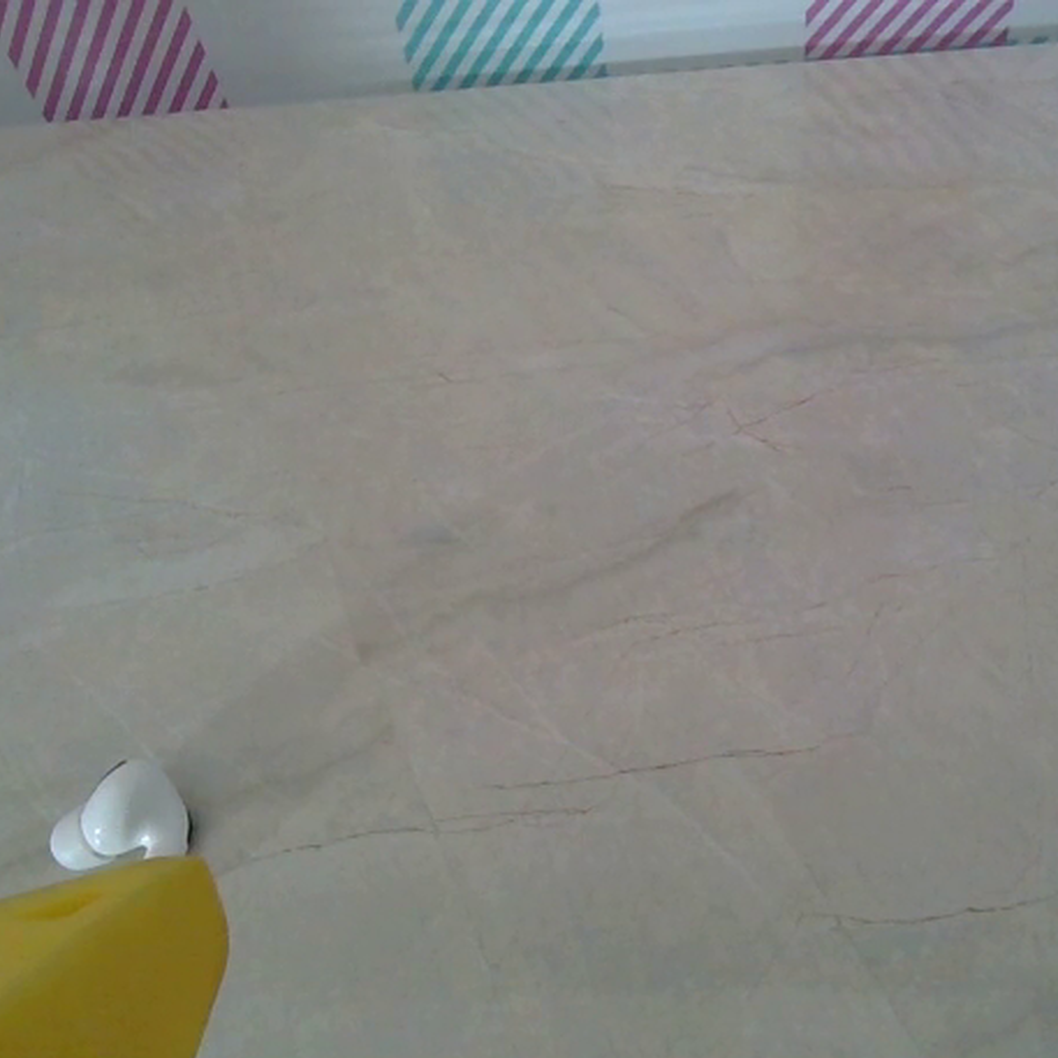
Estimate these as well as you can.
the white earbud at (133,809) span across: 1.5 centimeters.
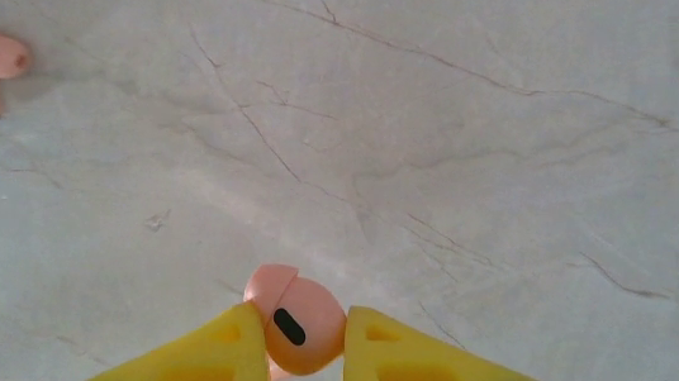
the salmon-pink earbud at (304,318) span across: 1.3 centimeters.
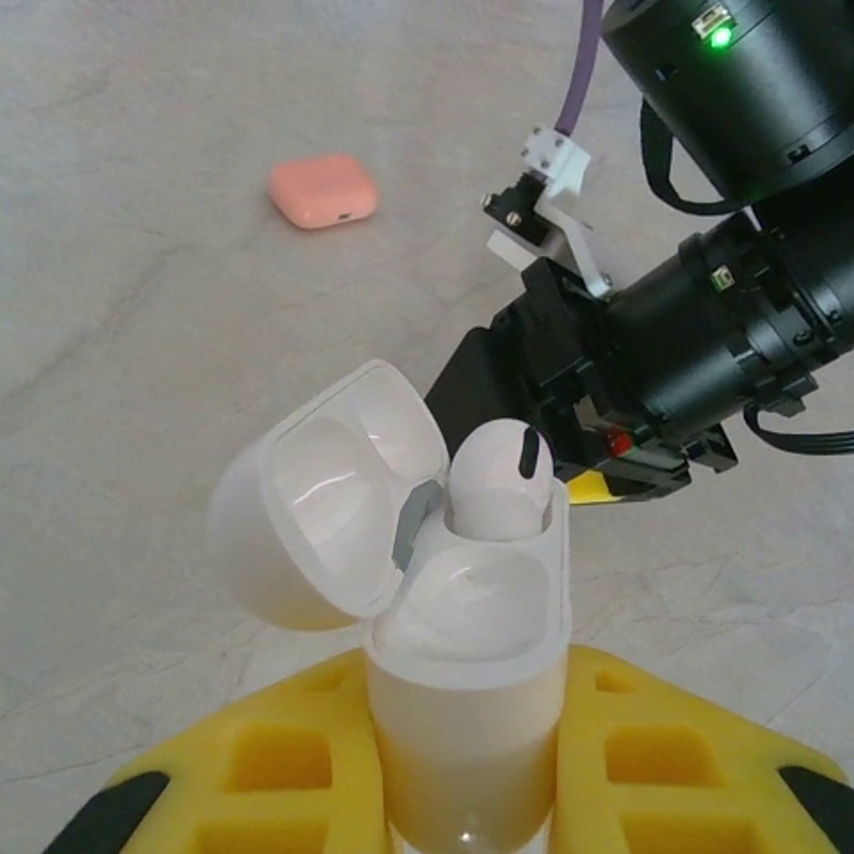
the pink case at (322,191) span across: 5.8 centimeters.
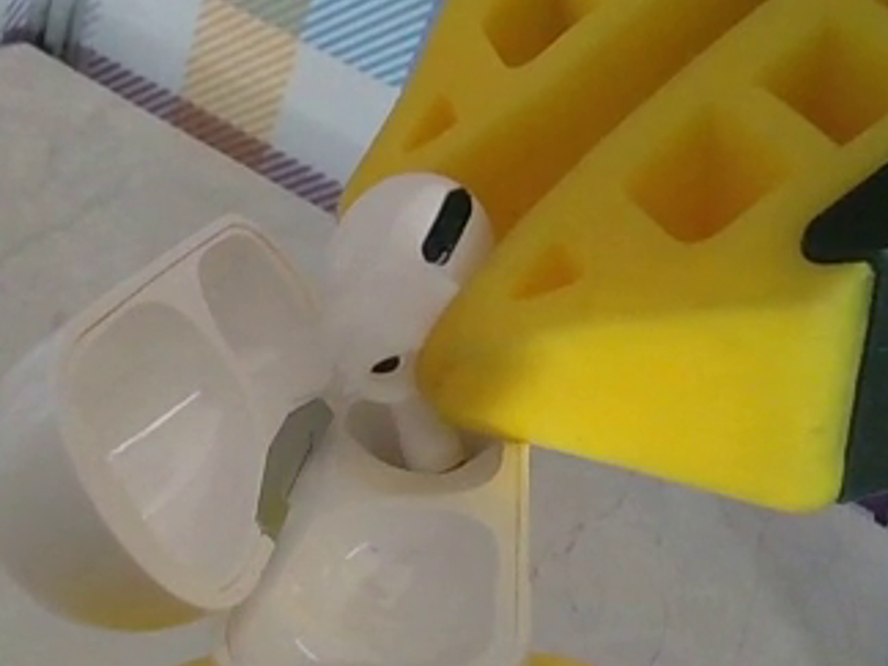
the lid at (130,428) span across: 2.1 centimeters.
